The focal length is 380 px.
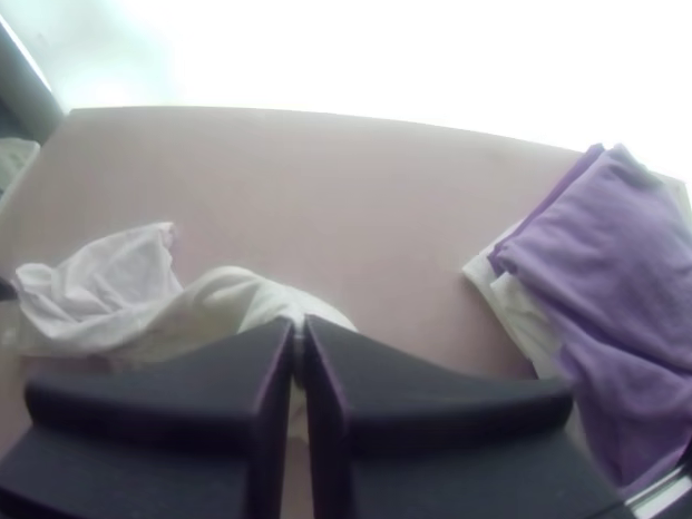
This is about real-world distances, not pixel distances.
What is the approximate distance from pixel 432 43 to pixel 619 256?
43.1 centimetres

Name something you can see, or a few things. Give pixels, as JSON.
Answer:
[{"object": "violet cloth", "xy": [647, 303]}]

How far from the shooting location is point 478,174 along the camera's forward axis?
0.43m

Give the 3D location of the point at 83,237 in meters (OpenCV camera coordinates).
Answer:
(-0.398, -0.026, 0.483)

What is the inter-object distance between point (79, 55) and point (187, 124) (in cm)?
52.2

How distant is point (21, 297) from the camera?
0.34 meters

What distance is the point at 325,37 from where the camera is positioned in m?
0.54

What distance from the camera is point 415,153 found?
462 mm

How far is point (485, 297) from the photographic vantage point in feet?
1.19

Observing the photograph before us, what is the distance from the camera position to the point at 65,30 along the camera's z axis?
0.62 meters

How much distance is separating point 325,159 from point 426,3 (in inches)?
10.71

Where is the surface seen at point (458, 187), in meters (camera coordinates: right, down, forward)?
(0.132, -0.081, 0.428)

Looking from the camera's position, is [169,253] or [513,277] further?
[169,253]

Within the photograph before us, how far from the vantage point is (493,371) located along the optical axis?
1.082 ft

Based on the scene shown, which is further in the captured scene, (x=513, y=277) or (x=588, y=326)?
(x=513, y=277)

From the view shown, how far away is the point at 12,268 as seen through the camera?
0.48 m

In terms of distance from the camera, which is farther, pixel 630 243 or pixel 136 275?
pixel 136 275

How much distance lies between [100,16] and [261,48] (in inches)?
15.85
